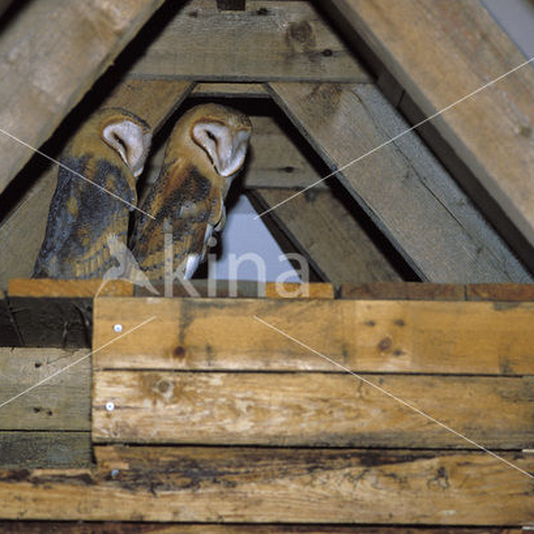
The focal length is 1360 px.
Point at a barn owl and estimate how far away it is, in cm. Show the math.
Position in the image: (191, 189)
Edge pixels: (152, 280), (226, 107)
Apparent span = √((226 - 152)² + (280 - 107)²) = 188 px
Real span ≈ 31.2 cm
Depth = focal length × real span / apparent span = 1360 × 31.2 / 188 = 225.7 cm
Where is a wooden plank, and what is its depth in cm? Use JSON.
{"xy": [252, 488], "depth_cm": 179.6}
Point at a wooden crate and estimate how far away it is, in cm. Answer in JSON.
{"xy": [242, 411], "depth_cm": 180.6}
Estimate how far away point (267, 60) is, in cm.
236.5
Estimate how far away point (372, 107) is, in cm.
235.2
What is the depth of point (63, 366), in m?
2.24
